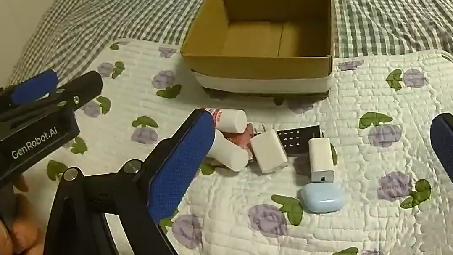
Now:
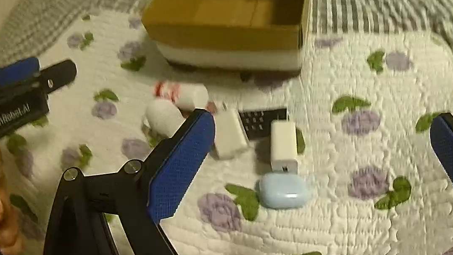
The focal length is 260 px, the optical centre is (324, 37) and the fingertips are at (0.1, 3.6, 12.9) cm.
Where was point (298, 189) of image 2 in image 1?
[335, 195]
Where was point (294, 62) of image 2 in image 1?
[323, 86]
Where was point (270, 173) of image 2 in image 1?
[310, 184]
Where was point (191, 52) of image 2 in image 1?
[228, 81]
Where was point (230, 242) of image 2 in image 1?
[278, 245]
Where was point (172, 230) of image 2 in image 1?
[225, 239]
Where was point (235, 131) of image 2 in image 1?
[276, 150]
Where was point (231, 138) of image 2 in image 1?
[272, 155]
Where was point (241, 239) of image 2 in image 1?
[287, 242]
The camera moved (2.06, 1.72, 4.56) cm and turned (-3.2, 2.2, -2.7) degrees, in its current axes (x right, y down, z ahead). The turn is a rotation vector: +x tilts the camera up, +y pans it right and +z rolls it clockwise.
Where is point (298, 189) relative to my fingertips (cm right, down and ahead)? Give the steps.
Same point in image 1: (335, 195)
Lens distortion: too large to triangulate
Depth ≈ 22.8 cm
Right of the camera ≈ -2.6 cm
Down from the camera ≈ 15.3 cm
Offset = (right, down, depth) − fingertips = (-2.6, 15.3, 22.8) − (0.1, 3.6, 12.9) = (-2.7, 11.7, 9.9) cm
Would closing now pinch that exact spot? no
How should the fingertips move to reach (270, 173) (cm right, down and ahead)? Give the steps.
Same point in image 1: (310, 184)
Lens distortion: too large to triangulate
Depth ≈ 24.1 cm
Right of the camera ≈ -5.6 cm
Down from the camera ≈ 14.3 cm
Offset = (right, down, depth) − fingertips = (-5.6, 14.3, 24.1) − (0.1, 3.6, 12.9) = (-5.7, 10.7, 11.2) cm
Would closing now pinch that exact spot? no
